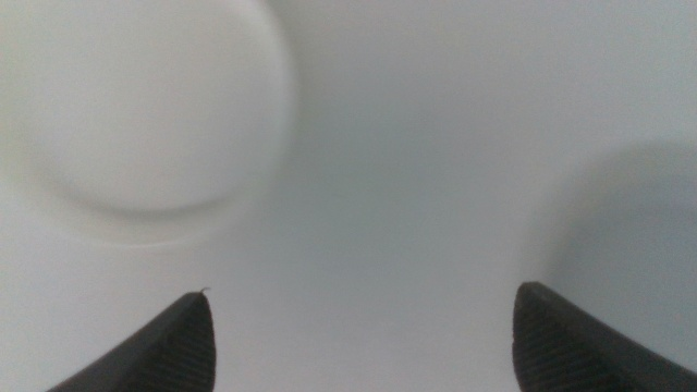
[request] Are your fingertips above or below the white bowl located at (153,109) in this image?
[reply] Below.
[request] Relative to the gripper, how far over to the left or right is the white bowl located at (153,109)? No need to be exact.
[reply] 12 centimetres to the left.
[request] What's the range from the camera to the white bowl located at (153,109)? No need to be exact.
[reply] 30 centimetres.
